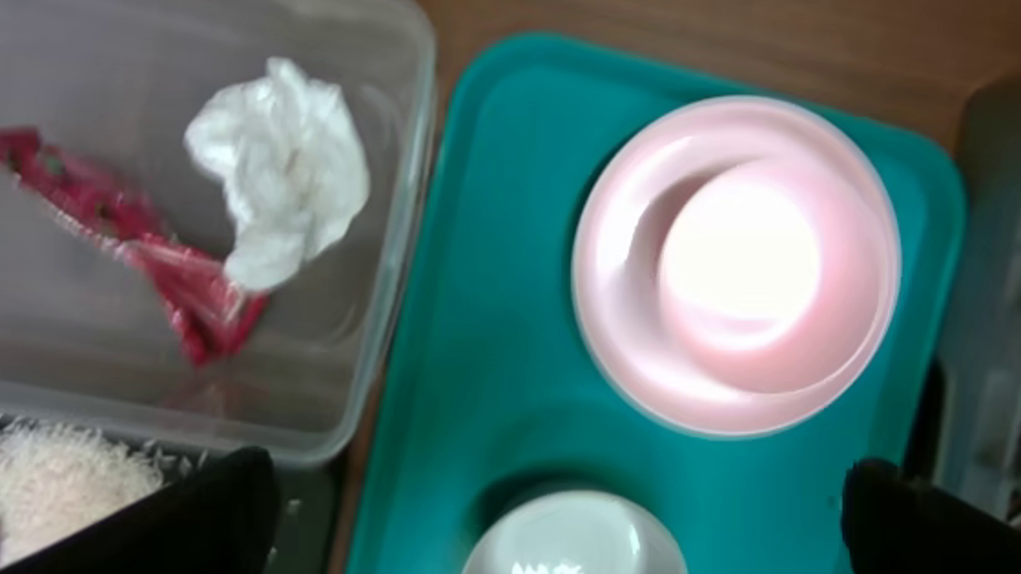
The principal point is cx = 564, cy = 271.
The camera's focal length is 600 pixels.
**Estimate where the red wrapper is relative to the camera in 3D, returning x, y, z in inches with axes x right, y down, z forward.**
(-8.6, -1.1, 11.0)

